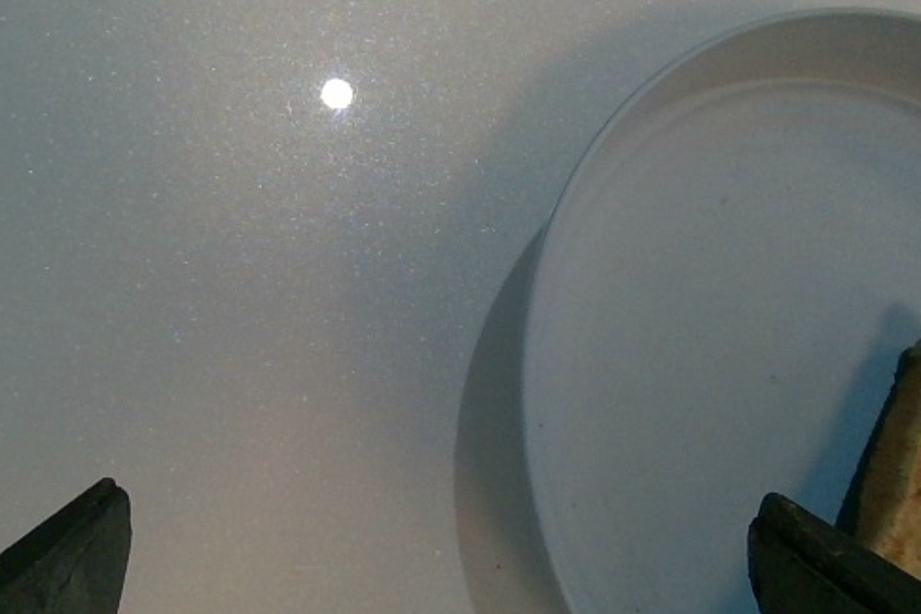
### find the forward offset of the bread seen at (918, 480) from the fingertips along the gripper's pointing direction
0.059m

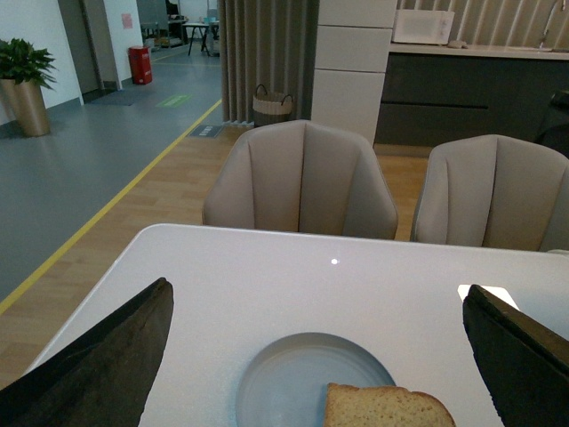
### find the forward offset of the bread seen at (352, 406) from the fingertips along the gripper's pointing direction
0.160m

